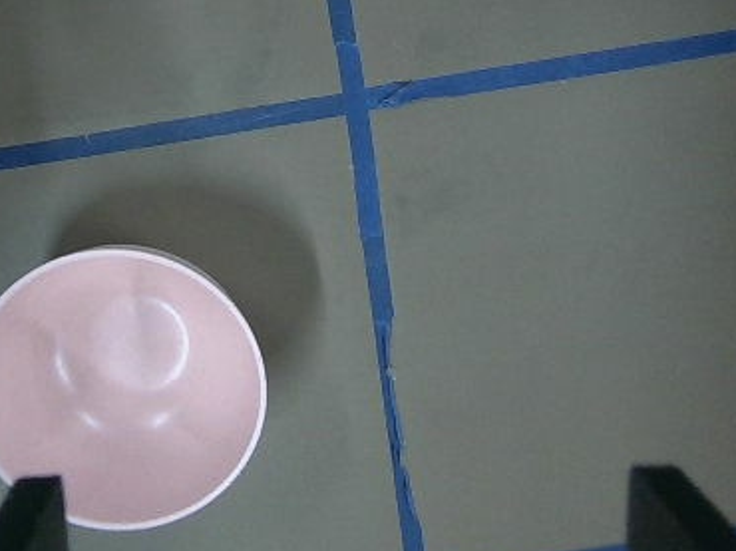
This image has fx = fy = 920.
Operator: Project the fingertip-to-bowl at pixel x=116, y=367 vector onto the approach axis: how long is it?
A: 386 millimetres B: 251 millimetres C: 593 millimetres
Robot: B
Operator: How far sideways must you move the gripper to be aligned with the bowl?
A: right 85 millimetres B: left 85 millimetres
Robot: B
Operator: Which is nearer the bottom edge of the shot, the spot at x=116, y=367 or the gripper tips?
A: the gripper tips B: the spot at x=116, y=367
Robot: A
